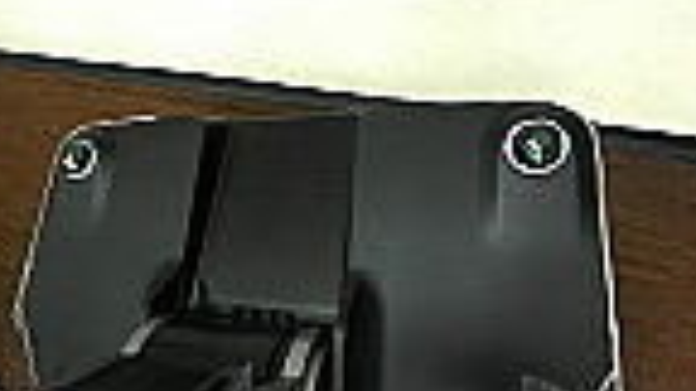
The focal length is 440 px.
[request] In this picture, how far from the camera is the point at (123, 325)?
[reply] The point at (123, 325) sits 47.0 centimetres from the camera.
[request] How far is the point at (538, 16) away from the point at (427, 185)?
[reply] distance from the point at (538, 16) to the point at (427, 185) is roughly 44.7 centimetres
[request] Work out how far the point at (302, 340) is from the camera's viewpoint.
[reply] Relative to the camera, the point at (302, 340) sits at a depth of 36.0 centimetres.
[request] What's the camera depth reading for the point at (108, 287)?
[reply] From the viewpoint of this photo, the point at (108, 287) is 49.2 centimetres away.
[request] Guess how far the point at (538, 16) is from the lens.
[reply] The depth of the point at (538, 16) is 70.8 centimetres.
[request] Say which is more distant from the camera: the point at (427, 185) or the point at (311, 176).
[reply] In terms of distance to the camera, between the point at (427, 185) and the point at (311, 176) the larger belongs to the point at (311, 176).
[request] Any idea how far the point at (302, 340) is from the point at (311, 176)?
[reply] As the crow flies, the point at (302, 340) to the point at (311, 176) is 20.9 centimetres.
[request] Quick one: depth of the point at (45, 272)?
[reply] The point at (45, 272) has a depth from the camera of 52.4 centimetres.
